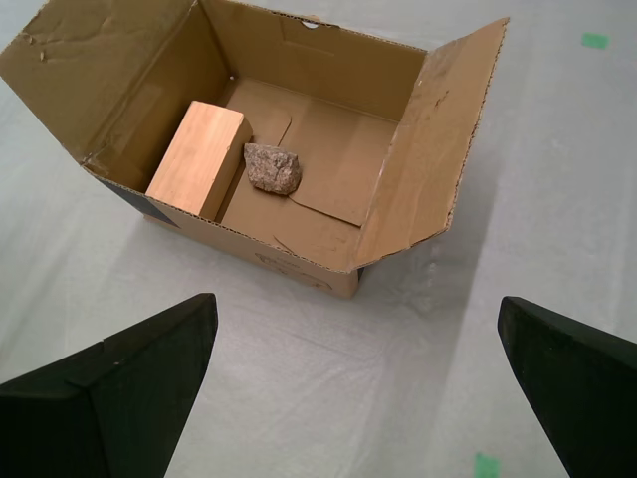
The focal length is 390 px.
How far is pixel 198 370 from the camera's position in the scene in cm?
9.4

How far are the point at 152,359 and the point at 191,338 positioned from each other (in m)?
0.016

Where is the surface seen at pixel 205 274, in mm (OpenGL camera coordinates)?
(-117, -33, -380)

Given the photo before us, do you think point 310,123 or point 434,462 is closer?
point 434,462

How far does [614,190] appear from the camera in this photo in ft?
1.257

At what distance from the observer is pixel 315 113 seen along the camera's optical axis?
43.0cm

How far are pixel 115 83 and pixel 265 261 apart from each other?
197 millimetres

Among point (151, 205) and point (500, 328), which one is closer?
point (500, 328)

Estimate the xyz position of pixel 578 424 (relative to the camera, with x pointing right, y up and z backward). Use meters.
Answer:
(0.052, -0.037, -0.078)

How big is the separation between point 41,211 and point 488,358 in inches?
18.90

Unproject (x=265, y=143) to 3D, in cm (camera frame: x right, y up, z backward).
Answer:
(-6.5, 10.6, -42.1)

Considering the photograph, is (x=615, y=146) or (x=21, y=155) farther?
(x=21, y=155)

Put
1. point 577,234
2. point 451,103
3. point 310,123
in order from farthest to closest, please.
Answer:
point 310,123 → point 577,234 → point 451,103

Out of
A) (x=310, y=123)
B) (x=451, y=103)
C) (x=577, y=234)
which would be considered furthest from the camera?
(x=310, y=123)

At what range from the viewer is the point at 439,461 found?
1.022ft

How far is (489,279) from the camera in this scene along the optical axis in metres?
0.358

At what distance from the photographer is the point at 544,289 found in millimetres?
353

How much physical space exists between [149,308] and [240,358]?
105 mm

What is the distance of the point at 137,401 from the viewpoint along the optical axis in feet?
0.225

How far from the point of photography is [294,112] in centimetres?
43.3

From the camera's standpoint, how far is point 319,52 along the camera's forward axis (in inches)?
14.48

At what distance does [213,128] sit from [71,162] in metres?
0.188

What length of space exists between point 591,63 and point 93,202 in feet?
1.904
